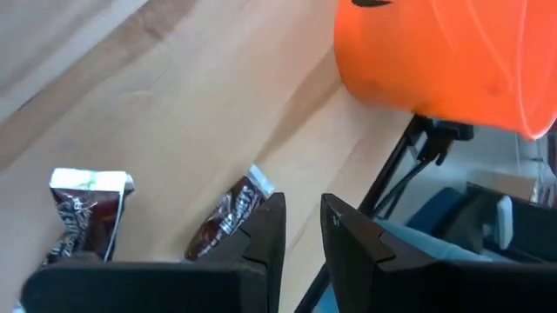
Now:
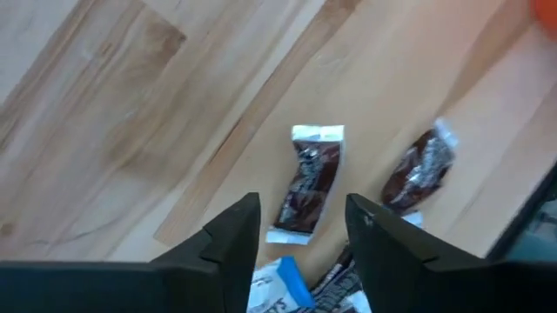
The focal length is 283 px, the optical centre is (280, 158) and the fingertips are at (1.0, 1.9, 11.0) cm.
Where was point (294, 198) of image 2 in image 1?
[53, 259]
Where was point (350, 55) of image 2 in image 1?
[154, 88]
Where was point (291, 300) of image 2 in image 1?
out of view
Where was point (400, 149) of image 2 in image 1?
[212, 198]
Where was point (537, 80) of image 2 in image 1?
[347, 133]
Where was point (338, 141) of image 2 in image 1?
[117, 191]
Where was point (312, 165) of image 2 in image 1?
[78, 221]
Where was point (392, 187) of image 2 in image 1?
[201, 237]
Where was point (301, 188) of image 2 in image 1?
[63, 248]
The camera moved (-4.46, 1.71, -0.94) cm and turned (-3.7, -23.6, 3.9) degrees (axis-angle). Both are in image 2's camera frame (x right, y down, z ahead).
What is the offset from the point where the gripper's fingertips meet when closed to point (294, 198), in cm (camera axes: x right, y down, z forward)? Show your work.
In image 1: (53, 259)
Lens distortion: small
Without the rotation = (53, 259) rotated by (3.7, 23.6, -3.9) degrees = (211, 231)
Shift in x = 211 − 294 = -83 px
Pixels from centre = 211 − 280 = -69 px
Depth = (focal length × move right − pixels from centre × move ahead) / shift = (283 × (-4.46) − (-69) × (-0.94)) / (-83) = (-1262.18 − 64.86) / (-83) = -1327.04 / (-83) = 16.0 cm
Right of the camera = (x − centre x) × depth / focal length = (294 − 280) × 16.0 / 283 = 0.8 cm
Down from the camera = (y − centre y) × depth / focal length = (198 − 158) × 16.0 / 283 = 2.3 cm
From the fingertips = (right, down, depth) − fingertips = (0.8, 2.3, 16.0) − (1.0, 1.9, 11.0) = (-0.2, 0.4, 5.0) cm
If I closed now, would that point be between the fingertips? no
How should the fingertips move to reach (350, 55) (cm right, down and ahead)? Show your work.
In image 1: (154, 88)
Lens distortion: small
Without the rotation = (154, 88) rotated by (3.7, 23.6, -3.9) degrees = (272, 80)
Shift in x = 272 − 350 = -78 px
Pixels from centre = 272 − 280 = -8 px
Depth = (focal length × move right − pixels from centre × move ahead) / shift = (283 × (-4.46) − (-8) × (-0.94)) / (-78) = (-1262.18 − 7.52) / (-78) = -1269.7 / (-78) = 16.3 cm
Right of the camera = (x − centre x) × depth / focal length = (350 − 280) × 16.3 / 283 = 4.0 cm
Down from the camera = (y − centre y) × depth / focal length = (55 − 158) × 16.3 / 283 = -5.9 cm
From the fingertips = (right, down, depth) − fingertips = (4.0, -5.9, 16.3) − (1.0, 1.9, 11.0) = (3.0, -7.8, 5.3) cm
If I closed now, would that point be between the fingertips? no
